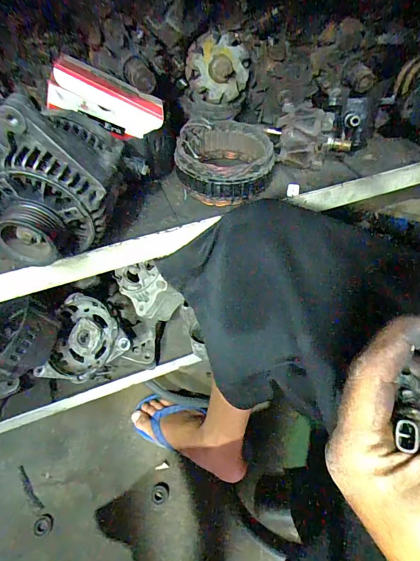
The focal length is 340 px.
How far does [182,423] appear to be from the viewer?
652 mm

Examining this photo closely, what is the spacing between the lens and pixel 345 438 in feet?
0.53

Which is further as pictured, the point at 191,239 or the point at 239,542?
the point at 239,542

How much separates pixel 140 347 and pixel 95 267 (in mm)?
269

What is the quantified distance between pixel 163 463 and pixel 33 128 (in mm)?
622

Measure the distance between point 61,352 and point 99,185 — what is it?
377 mm

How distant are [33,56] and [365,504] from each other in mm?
586

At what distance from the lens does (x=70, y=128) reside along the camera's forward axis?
0.35 meters

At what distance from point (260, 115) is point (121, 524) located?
2.452 ft

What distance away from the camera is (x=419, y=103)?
19.42 inches

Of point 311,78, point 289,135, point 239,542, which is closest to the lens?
point 289,135

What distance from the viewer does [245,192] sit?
43.9 centimetres

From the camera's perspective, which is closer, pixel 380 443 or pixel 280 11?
pixel 380 443

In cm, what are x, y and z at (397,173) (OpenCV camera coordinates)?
(26.2, -14.9, 48.2)

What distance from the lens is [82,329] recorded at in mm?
595

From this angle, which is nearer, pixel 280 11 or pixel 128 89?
pixel 128 89

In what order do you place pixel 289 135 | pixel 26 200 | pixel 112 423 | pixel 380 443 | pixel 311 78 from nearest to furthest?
pixel 380 443 → pixel 26 200 → pixel 289 135 → pixel 311 78 → pixel 112 423

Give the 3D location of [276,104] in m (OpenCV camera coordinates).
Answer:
(0.107, -0.282, 0.554)

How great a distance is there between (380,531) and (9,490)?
739mm

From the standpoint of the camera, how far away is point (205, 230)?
1.387 ft

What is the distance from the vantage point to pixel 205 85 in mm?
520

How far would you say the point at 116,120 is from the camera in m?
0.42

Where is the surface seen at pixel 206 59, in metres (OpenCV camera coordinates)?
(-0.005, -0.322, 0.504)
